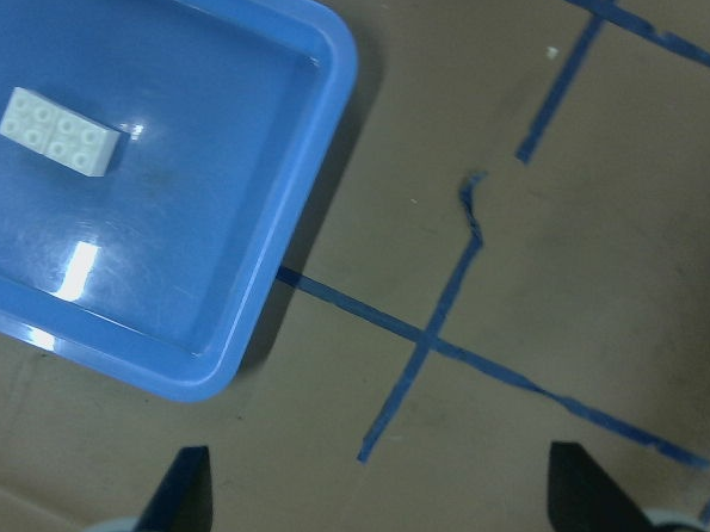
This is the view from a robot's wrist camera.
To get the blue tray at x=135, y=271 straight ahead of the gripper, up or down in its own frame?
In the gripper's frame, the vertical direction toward the blue tray at x=135, y=271 is up.
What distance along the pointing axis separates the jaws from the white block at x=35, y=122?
Around 205 millimeters forward.
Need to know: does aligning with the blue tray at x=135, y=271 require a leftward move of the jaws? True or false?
true
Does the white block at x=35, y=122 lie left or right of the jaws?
Left!
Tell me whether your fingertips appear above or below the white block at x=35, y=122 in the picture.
In the picture, the fingertips are below the white block at x=35, y=122.
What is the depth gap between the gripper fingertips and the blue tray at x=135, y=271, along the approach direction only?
About 226 millimeters, forward only.
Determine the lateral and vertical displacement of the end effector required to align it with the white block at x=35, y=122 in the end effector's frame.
Move the gripper 203 millimeters left and 121 millimeters up.
